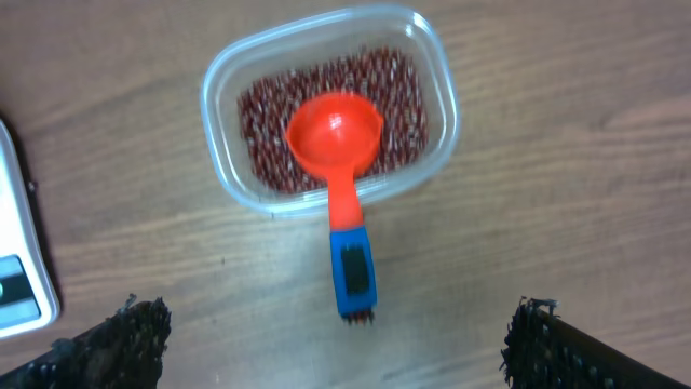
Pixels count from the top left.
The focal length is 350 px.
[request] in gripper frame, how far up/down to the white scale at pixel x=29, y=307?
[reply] Down 12.9 centimeters.
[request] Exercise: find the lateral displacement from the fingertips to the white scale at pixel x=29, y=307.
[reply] Left 25.3 centimeters.
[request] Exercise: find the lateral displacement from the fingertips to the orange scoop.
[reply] Left 0.7 centimeters.
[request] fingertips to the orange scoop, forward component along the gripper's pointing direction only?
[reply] 18.6 centimeters.
